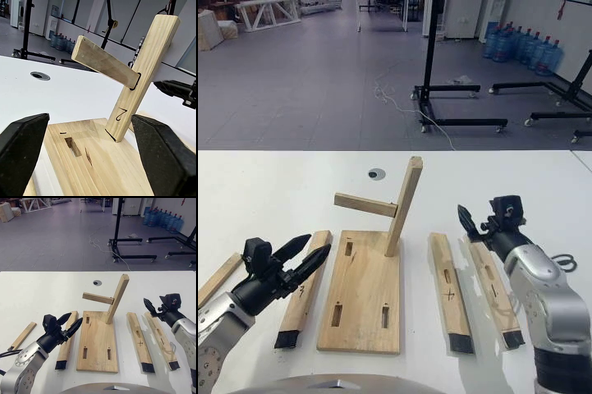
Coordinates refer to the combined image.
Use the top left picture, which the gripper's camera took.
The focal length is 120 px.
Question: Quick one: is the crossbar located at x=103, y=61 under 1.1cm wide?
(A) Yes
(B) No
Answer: B

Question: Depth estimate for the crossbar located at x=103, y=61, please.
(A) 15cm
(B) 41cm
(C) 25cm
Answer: A

